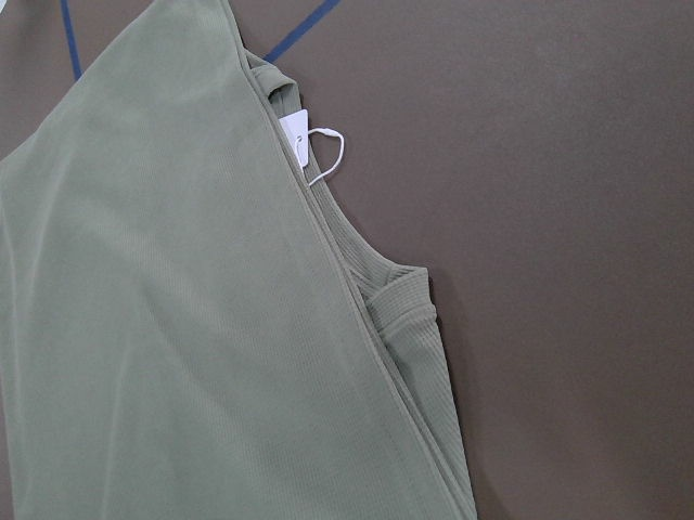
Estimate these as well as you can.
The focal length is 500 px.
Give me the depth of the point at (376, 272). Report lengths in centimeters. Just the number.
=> 26.4
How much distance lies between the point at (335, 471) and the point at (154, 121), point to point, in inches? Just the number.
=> 11.7
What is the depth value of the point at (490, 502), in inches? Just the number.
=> 8.3
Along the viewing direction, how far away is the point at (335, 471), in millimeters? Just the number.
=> 248
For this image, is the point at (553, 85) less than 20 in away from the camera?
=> Yes.
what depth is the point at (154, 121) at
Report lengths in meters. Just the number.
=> 0.394
